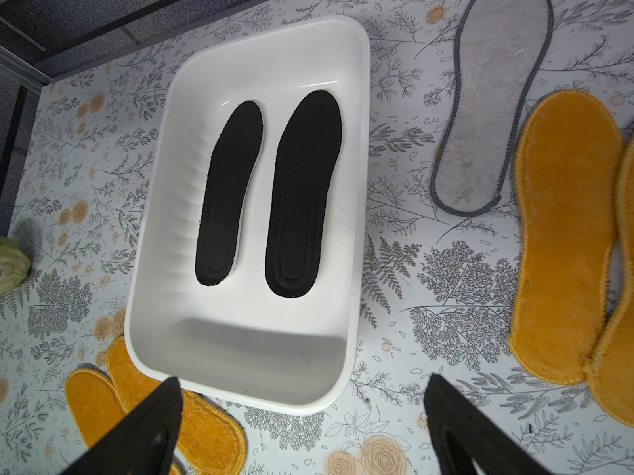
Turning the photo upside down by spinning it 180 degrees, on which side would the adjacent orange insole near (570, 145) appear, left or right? Left
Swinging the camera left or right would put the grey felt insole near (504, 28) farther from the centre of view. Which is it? Left
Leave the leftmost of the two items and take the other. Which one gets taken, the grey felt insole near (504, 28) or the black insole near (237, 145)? The grey felt insole
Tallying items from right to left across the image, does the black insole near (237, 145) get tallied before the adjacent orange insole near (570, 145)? No
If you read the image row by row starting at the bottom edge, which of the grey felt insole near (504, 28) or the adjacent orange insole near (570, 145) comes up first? The adjacent orange insole
